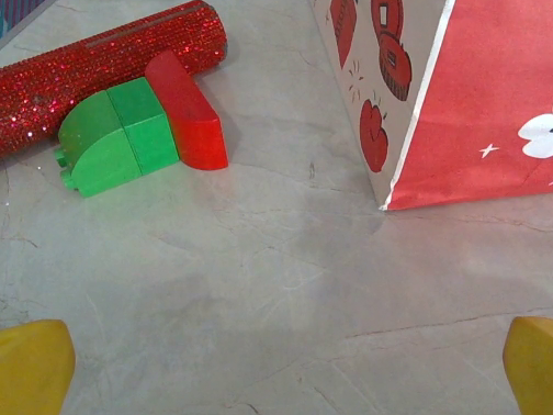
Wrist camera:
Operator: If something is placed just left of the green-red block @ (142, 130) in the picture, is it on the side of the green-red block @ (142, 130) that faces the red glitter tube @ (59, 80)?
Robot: yes
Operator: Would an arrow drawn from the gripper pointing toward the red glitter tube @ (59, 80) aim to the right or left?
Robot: left
